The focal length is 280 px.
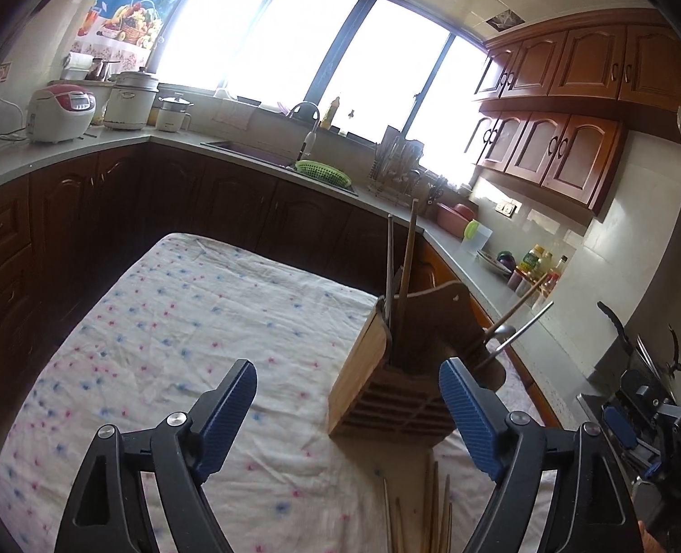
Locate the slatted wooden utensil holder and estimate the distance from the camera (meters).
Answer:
(389, 385), 0.233 meters

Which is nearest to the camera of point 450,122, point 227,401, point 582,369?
point 227,401

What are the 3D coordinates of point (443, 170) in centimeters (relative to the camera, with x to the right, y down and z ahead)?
(79.4, -83.2, 197.5)

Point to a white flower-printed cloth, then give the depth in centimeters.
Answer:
[186, 340], 29.7 centimeters

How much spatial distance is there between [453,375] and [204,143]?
1.517 metres

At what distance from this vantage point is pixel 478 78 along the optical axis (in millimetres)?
1481

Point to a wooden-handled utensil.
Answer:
[407, 268]

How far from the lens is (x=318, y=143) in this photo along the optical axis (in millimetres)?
1619

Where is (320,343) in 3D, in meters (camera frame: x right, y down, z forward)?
(-0.029, 0.097, 0.399)

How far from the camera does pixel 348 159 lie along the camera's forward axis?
1.675 metres

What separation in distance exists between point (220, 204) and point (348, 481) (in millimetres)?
1292

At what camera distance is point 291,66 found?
151.5 centimetres

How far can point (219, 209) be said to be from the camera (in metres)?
1.245

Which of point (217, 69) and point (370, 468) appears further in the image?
point (217, 69)

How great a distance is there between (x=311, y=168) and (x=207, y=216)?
569mm

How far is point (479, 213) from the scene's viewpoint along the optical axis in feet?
6.416

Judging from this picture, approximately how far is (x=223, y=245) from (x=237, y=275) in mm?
87

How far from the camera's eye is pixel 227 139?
5.131ft

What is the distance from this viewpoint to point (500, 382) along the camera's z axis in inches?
9.75

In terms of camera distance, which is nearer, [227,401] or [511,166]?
[227,401]
